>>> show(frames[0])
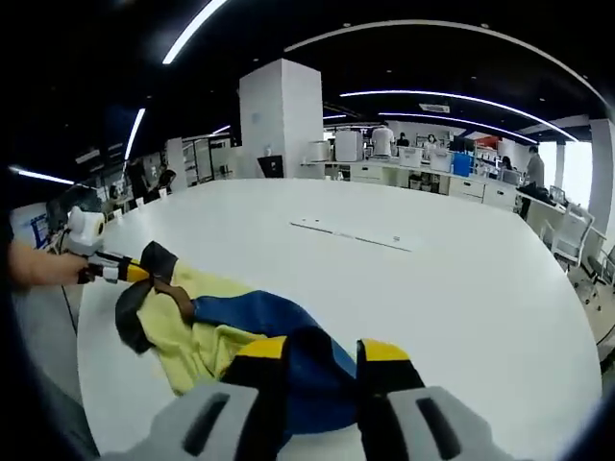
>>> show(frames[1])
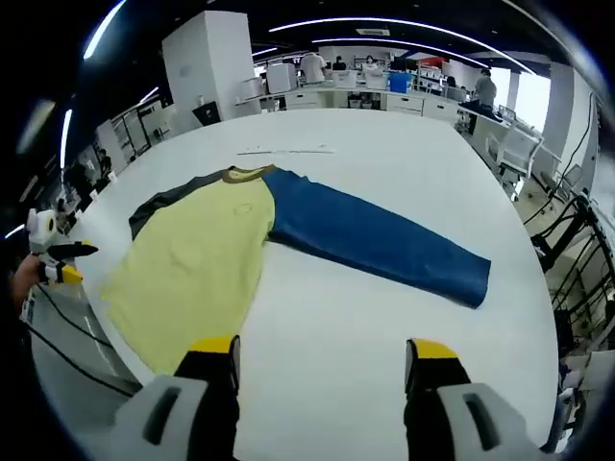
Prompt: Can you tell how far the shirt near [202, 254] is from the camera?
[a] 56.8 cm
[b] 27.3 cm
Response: b

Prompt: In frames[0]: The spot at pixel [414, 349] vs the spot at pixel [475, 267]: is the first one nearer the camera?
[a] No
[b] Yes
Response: b

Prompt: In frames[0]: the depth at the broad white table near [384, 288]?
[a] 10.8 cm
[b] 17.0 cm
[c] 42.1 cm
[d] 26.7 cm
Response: d

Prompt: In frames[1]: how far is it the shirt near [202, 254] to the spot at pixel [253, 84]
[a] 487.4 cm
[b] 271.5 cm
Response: b

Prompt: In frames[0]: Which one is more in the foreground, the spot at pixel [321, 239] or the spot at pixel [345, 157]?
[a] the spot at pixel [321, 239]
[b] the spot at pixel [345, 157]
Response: a

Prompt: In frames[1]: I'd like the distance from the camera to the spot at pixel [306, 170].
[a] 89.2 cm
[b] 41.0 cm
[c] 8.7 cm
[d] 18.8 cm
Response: b

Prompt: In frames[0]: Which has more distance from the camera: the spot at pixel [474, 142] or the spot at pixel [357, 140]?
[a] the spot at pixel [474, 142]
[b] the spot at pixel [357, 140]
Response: a

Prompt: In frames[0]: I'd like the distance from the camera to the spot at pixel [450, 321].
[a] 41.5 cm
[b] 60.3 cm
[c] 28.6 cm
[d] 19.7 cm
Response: d

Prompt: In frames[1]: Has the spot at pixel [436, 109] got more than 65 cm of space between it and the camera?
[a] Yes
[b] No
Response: a

